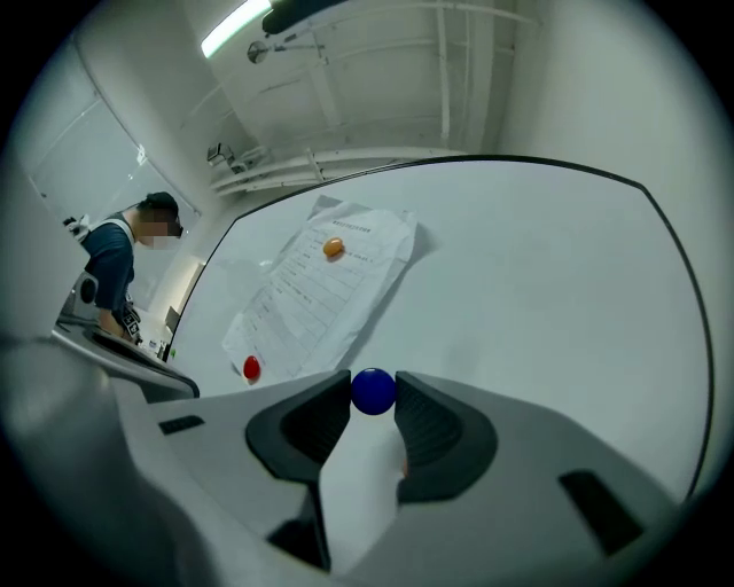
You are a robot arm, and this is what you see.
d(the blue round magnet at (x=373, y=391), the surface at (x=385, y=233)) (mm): 169
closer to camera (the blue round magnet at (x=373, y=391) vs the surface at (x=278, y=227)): blue round magnet at (x=373, y=391)
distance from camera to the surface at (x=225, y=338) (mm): 212
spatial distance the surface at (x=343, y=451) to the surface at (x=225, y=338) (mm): 228
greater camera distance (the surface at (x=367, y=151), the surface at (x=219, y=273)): surface at (x=367, y=151)
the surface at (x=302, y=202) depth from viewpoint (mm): 360
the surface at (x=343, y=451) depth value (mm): 114
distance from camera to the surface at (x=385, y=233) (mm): 203
